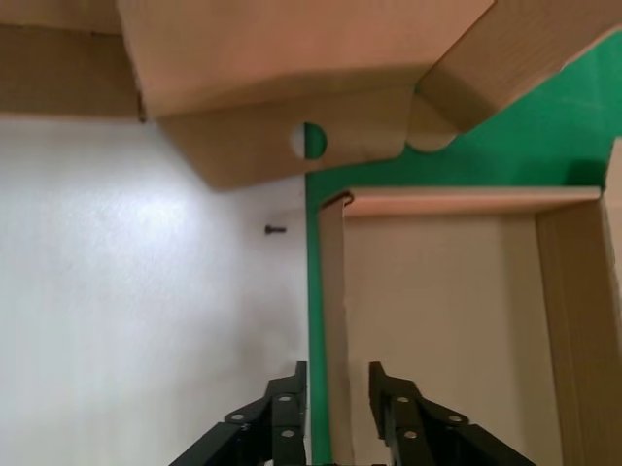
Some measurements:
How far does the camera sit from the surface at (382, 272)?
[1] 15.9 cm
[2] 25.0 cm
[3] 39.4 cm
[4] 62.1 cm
2
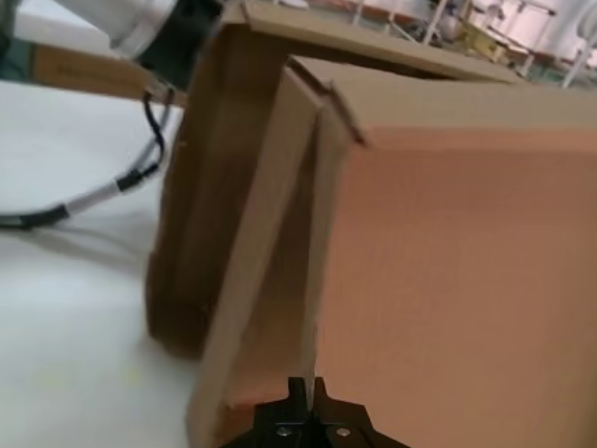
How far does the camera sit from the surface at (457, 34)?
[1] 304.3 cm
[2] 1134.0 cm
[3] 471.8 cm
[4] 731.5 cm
3
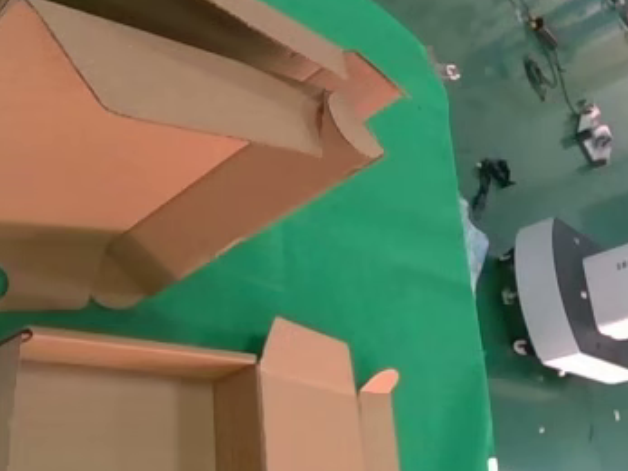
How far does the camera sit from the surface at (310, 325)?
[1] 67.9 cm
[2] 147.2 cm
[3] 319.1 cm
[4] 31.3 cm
1
